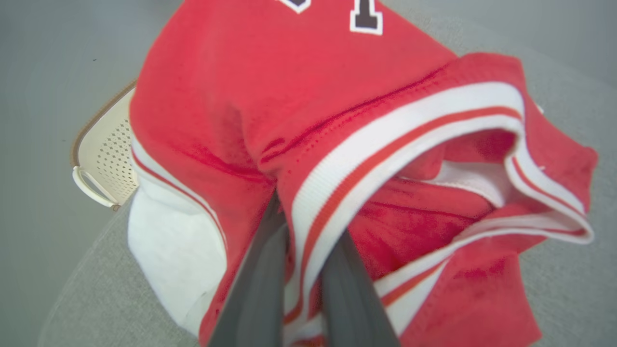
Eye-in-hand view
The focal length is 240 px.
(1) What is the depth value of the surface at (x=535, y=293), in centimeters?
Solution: 13.7 centimeters
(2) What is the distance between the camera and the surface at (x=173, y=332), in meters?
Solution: 0.147 meters
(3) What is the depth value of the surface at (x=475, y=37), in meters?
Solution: 0.239 meters
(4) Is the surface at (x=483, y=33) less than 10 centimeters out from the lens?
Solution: No
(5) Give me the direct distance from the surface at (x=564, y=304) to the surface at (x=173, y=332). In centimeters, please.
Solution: 24.4 centimeters
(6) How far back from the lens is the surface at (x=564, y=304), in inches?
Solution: 5.2 inches
